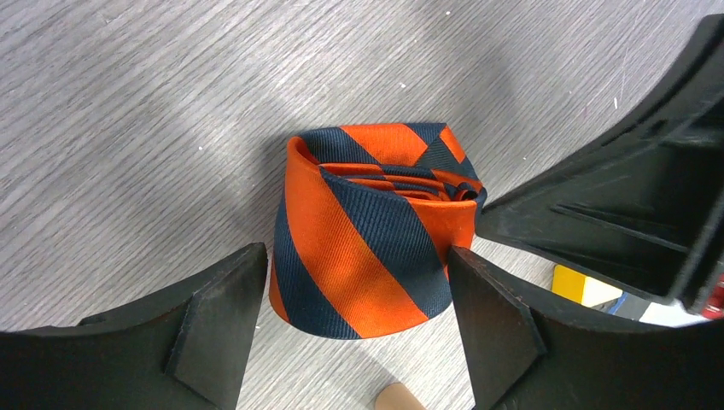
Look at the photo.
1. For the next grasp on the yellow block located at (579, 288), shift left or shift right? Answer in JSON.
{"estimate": "right"}
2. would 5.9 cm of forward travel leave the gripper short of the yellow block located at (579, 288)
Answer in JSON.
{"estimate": false}
